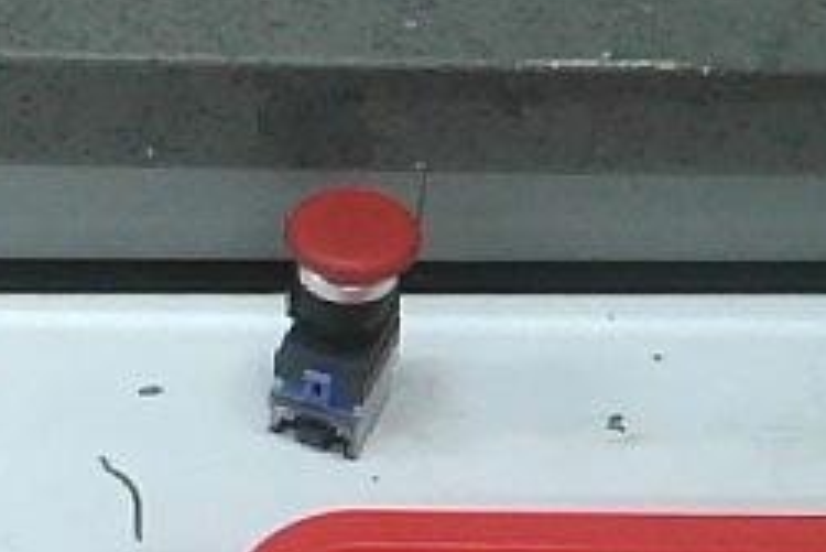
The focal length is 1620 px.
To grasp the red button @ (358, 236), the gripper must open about 37 millimeters.
